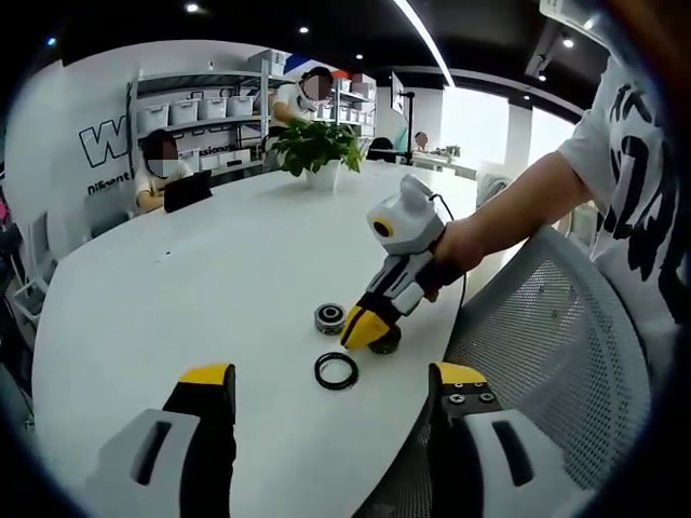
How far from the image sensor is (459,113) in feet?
12.87

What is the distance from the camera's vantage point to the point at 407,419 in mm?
186

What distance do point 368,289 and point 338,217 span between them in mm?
395

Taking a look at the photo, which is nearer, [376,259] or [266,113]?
[376,259]

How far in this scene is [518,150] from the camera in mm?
3476

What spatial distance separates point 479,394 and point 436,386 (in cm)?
2.1

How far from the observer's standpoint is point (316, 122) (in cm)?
78.2

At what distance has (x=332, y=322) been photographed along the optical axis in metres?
0.28

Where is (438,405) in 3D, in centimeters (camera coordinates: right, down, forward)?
(3.8, 5.6, 7.1)

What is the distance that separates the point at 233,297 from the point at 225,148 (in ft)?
9.62

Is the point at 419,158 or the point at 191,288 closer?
the point at 191,288

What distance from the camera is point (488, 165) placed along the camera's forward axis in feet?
13.24

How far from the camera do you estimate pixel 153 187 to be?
79.0 centimetres

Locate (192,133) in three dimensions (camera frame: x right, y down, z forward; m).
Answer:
(-1.764, -1.531, 1.946)

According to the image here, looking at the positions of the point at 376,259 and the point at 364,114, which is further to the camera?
the point at 364,114

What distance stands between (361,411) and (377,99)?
20.149 feet

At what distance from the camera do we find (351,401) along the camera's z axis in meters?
0.20

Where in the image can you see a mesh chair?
(540, 323)
